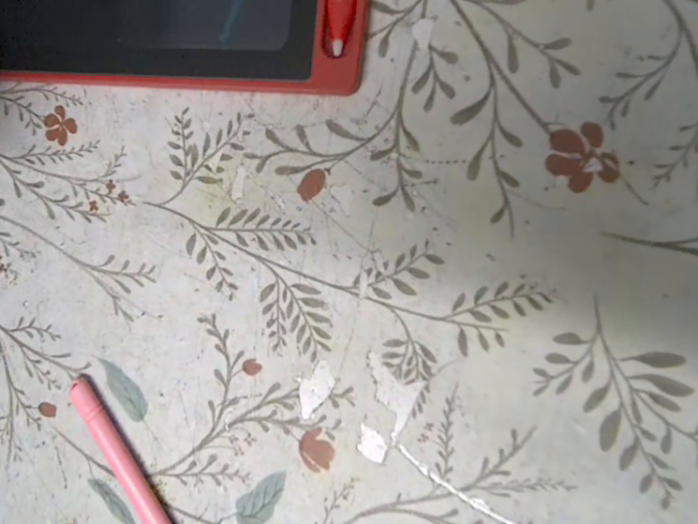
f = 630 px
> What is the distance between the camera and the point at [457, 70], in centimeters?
19 centimeters
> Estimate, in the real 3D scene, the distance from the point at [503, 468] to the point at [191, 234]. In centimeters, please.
12 centimeters
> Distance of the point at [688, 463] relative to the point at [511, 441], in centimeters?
5 centimeters
